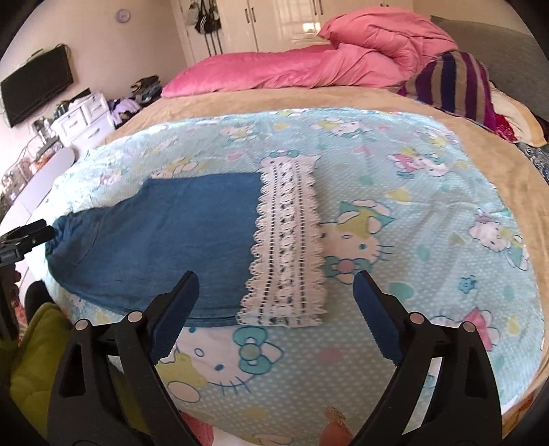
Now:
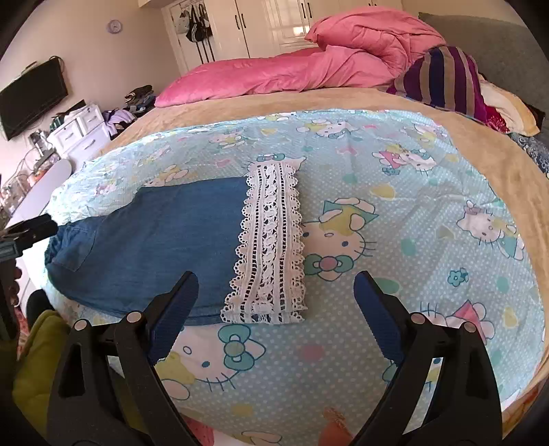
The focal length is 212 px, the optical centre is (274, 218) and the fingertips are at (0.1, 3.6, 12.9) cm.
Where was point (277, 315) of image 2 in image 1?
[295, 319]
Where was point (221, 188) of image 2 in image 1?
[234, 184]
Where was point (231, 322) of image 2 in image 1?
[247, 324]
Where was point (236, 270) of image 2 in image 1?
[252, 270]
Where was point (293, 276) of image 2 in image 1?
[314, 278]
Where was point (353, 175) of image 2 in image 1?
[369, 177]
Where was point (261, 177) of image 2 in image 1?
[277, 174]
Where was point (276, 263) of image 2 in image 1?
[296, 265]
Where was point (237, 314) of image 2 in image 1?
[254, 316]
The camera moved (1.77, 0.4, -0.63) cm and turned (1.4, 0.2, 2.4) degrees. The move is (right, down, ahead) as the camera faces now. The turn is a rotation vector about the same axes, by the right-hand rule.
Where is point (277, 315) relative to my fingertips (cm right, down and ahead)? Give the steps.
Match in image 1: (295, 319)
Lens distortion: too large to triangulate
Depth by eye ≈ 15.7 cm
Right of the camera ≈ 0.2 cm
Down from the camera ≈ 7.8 cm
Offset = (right, down, depth) − fingertips = (0.2, 7.8, 15.7) − (0.1, 3.6, 12.9) = (0.1, 4.2, 2.8) cm
Between the fingers? no
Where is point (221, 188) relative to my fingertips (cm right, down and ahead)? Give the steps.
Match in image 1: (234, 184)
Lens distortion: too large to triangulate
Depth by eye ≈ 30.7 cm
Right of the camera ≈ -8.0 cm
Down from the camera ≈ -4.4 cm
Offset = (right, down, depth) − fingertips = (-8.0, -4.4, 30.7) − (0.1, 3.6, 12.9) = (-8.1, -8.0, 17.8) cm
Between the fingers? no
